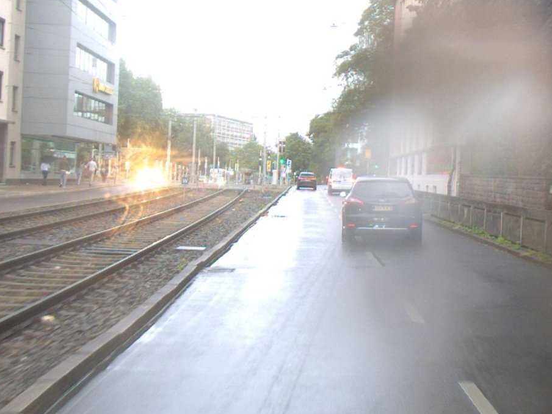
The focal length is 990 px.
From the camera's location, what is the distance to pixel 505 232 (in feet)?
72.7

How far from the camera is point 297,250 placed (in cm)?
1907

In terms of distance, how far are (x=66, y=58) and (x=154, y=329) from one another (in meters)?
56.5

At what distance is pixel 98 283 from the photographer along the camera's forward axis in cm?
1283

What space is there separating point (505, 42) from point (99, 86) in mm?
46971

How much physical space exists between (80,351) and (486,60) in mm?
27062

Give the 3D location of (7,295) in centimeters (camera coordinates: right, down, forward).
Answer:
(-313, 99, 1186)

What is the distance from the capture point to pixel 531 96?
3039cm

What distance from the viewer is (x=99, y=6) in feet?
233

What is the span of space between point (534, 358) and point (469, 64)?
26718 millimetres

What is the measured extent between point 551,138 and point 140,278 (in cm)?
1801

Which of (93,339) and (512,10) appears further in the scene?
(512,10)

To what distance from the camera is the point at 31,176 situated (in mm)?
66130

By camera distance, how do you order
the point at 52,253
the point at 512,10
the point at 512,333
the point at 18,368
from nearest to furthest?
the point at 18,368 < the point at 512,333 < the point at 52,253 < the point at 512,10

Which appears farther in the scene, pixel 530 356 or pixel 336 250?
pixel 336 250

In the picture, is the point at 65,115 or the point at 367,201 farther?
the point at 65,115

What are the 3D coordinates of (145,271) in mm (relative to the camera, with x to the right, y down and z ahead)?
(-1881, 888, 14533)

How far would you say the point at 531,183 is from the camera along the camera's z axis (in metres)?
28.3

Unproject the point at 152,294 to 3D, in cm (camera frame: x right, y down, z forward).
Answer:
(-140, 95, 1147)

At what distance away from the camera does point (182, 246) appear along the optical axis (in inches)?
735

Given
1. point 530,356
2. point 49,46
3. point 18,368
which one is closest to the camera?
point 18,368

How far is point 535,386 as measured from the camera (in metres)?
7.13

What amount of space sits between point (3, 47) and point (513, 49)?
38.5 m
